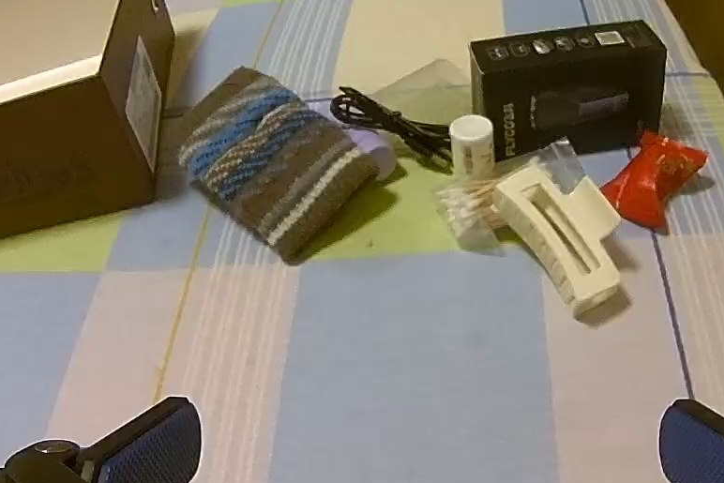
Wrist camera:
Which direction in the image, down or up, should the knitted pouch be moved toward the black carton at pixel (x=569, y=85)?
A. up B. down
A
In this gripper camera view, is the knitted pouch narrow enough to fit between fingers that open to 190 mm?
A. Yes B. No
A
Pretend the robot grabs the knitted pouch and brings it to the small white bottle. Does the gripper carry it left or right in the frame?
A. right B. left
A
Judging by the photo, is the red sachet more to the left or more to the right than the knitted pouch?
A. left B. right
B
For the knitted pouch to end up at the black carton at pixel (x=569, y=85), does it shift right or left?
A. right B. left
A
